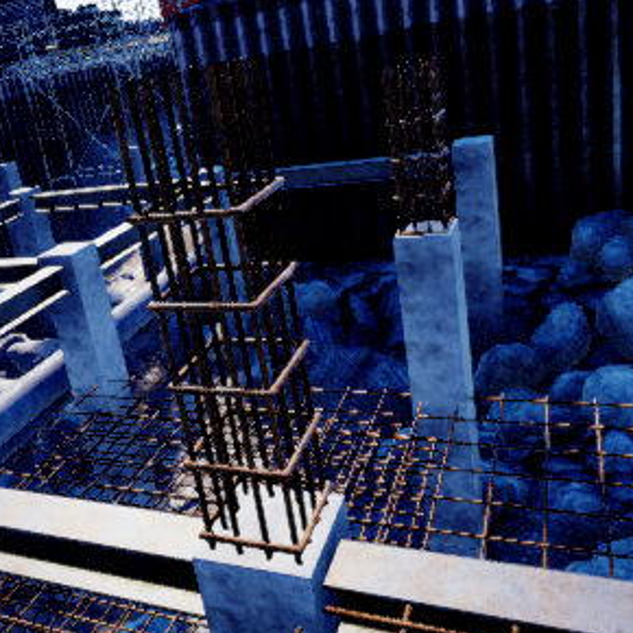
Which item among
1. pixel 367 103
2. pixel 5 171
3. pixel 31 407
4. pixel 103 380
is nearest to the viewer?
pixel 103 380

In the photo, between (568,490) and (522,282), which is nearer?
(568,490)

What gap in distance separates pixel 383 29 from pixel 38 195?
8.39 metres

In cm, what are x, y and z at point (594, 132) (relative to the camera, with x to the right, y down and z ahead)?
(507, -351, 1384)

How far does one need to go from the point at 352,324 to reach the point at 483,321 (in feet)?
8.68

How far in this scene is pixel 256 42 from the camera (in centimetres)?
1480

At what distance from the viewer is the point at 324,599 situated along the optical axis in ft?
11.3

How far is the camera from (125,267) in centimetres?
2386

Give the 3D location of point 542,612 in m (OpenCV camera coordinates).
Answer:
(0.90, 1.21, 3.21)

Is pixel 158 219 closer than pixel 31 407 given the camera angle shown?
Yes

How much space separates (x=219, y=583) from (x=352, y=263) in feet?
43.0

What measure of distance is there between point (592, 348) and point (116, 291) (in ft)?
40.9

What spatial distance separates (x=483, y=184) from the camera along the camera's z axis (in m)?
12.3

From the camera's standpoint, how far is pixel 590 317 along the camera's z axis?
13.1 metres

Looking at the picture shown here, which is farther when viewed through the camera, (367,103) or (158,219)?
(367,103)

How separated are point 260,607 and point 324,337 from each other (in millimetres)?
11125

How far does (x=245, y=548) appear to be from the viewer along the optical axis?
348 cm

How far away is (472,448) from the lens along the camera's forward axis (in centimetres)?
874

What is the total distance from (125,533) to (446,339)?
16.4ft

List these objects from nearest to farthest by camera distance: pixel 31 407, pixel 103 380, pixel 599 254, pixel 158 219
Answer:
pixel 158 219 → pixel 103 380 → pixel 31 407 → pixel 599 254

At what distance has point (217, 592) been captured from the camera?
349cm

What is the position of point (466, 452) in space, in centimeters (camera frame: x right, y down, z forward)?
(165, 154, 865)

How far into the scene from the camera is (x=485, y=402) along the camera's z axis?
12.5m
